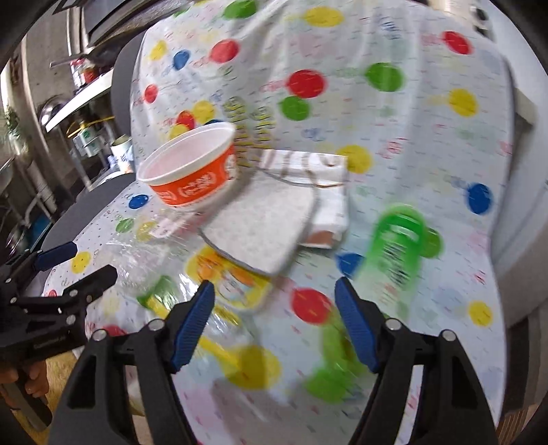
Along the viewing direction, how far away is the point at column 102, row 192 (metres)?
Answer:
0.368 meters.
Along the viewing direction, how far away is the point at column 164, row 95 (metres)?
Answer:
0.288 meters.
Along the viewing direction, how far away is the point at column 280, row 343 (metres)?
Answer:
0.166 meters.
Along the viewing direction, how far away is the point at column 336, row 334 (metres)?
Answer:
0.170 meters.
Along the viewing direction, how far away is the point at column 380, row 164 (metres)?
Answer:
0.244 meters.
